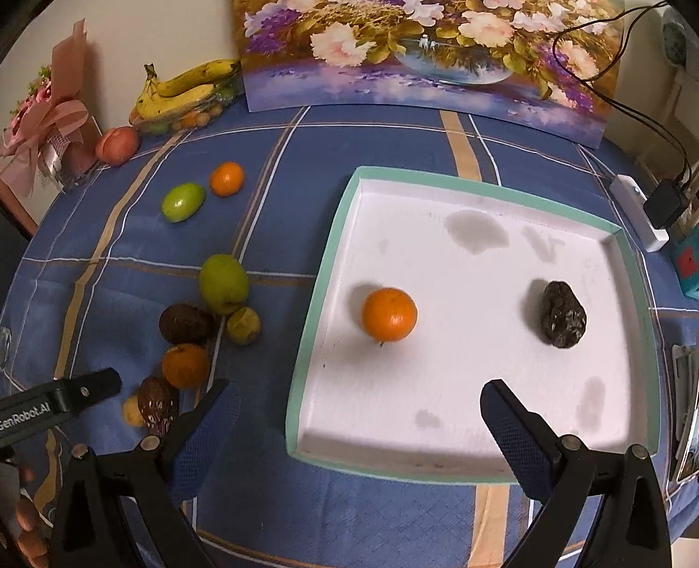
Guess how far the white tray at pixel x=477, y=439 is from the lens.
[A] 0.23 metres
[B] 0.11 metres
[C] 0.07 metres
[D] 0.15 metres
D
So how far away from us is the dark wrinkled fruit at pixel x=563, y=314 in this picture?
[A] 0.23 metres
[B] 0.16 metres
[C] 0.35 metres
B
please estimate depth for the spot at pixel x=512, y=519
[A] 0.12 metres
[B] 0.03 metres
[C] 0.06 metres
[D] 0.22 metres
A
In this picture, how far from the camera is the spot at pixel x=303, y=528?
[A] 0.22 metres
[B] 0.13 metres
B
